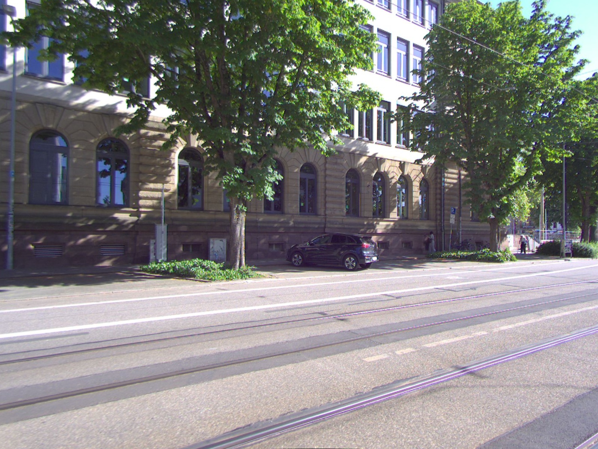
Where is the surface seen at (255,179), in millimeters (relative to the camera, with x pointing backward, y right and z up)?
(-13157, -1536, 1518)

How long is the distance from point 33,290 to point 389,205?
778 inches

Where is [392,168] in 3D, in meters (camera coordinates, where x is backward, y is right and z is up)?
(-24.80, 6.44, 3.69)

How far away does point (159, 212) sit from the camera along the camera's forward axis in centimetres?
1723

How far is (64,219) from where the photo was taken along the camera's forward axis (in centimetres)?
1537

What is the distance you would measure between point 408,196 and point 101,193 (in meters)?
20.0

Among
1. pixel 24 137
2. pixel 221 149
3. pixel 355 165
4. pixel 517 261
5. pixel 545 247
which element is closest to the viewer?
pixel 221 149

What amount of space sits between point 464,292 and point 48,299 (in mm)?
10001

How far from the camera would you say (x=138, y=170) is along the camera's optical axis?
16753mm

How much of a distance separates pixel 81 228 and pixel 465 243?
80.8 feet

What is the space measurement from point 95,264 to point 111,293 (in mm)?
6473

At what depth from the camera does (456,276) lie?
1247 cm

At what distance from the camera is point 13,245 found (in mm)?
14524

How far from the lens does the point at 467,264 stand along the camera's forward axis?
18136 millimetres

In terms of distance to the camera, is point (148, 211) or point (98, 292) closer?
point (98, 292)

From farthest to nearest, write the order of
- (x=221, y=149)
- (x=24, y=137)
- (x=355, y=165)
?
(x=355, y=165) → (x=24, y=137) → (x=221, y=149)

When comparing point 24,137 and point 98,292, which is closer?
point 98,292

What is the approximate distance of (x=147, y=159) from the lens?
1693 centimetres

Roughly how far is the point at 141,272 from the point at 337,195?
12300 millimetres

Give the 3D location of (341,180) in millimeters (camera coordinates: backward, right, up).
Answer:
(-22533, 2617, 2579)

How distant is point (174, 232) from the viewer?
1746 centimetres

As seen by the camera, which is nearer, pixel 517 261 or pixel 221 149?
pixel 221 149

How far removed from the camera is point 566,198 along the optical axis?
27942 mm
